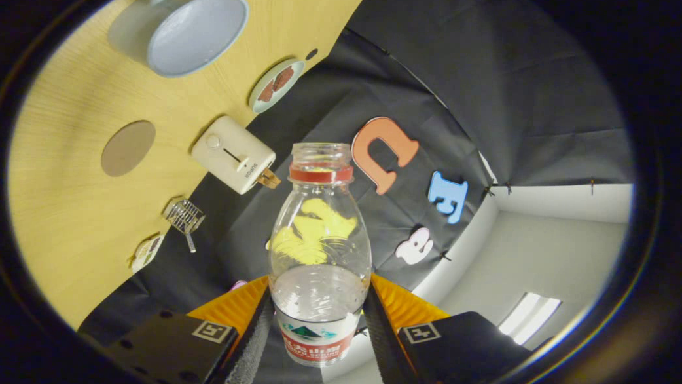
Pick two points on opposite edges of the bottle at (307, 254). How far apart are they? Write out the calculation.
Actual span ≈ 5.2 cm
Opposite edges: (269, 254), (370, 254)
Apparent span = 370 - 269 = 101 px
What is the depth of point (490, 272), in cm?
142.3
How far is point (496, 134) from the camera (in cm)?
83.3
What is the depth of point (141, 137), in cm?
22.3
